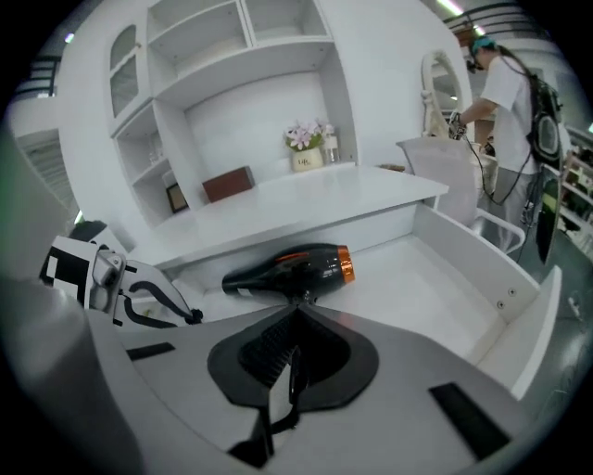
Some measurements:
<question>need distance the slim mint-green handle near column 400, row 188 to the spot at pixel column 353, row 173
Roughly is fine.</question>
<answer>I don't see any slim mint-green handle in this image.</answer>
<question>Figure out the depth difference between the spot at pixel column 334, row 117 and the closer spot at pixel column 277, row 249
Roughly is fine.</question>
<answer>It's 25 cm deeper.</answer>
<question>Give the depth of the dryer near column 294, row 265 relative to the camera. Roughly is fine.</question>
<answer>Around 19 cm.</answer>
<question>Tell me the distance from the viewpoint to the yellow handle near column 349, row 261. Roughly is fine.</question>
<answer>I'd need a view that shows the yellow handle, and this one doesn't.</answer>
